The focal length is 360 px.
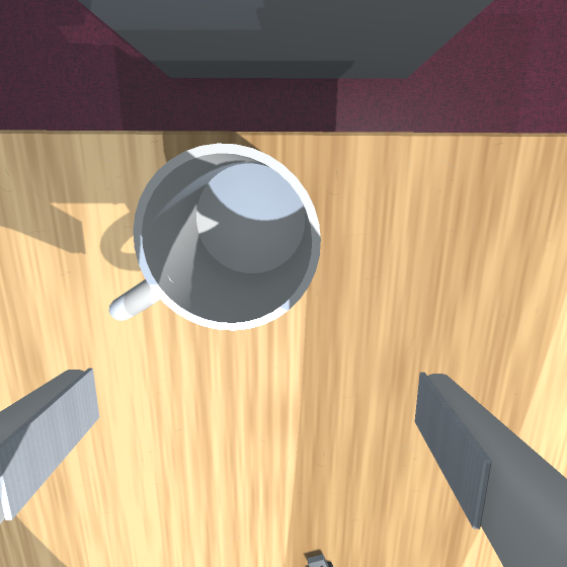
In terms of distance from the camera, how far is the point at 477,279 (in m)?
0.20

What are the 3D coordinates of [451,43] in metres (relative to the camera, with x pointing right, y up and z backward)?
(0.366, 0.525, -0.784)

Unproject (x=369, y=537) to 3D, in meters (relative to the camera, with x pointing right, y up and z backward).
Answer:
(0.062, -0.184, -0.260)

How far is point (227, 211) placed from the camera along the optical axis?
7.65 inches

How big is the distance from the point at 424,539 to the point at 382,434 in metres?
0.10

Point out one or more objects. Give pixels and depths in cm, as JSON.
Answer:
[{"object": "mug", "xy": [223, 239], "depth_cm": 19.9}]

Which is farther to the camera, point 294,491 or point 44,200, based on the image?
point 294,491

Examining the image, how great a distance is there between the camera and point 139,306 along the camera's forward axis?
0.14 meters

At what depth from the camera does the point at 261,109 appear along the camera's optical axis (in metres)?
0.83

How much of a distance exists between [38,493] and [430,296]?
0.30 m

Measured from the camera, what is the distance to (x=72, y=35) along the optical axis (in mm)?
798

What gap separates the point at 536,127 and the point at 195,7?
77.9 cm

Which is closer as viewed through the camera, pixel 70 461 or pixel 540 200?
pixel 540 200

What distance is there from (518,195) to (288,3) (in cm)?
43.8

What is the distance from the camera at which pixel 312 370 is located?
0.22 meters

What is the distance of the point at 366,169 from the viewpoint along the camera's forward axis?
19.0 cm

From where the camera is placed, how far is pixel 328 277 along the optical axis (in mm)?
207

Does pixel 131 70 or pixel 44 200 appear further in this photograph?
pixel 131 70
